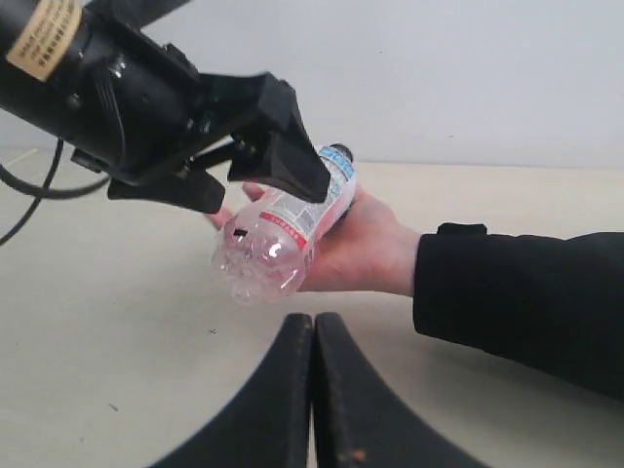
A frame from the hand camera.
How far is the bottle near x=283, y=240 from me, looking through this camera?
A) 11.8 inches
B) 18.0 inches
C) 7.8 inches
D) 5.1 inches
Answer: A
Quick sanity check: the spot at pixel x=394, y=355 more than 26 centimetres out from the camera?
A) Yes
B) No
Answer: A
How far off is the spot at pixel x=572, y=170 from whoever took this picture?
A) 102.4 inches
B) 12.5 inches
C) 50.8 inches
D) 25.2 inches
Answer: D
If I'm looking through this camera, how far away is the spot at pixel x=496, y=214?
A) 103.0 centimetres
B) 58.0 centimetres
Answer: B
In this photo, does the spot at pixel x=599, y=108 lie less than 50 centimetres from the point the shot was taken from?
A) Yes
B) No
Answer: B
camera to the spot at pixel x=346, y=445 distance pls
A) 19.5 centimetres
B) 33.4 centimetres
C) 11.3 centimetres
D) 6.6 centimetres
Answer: D
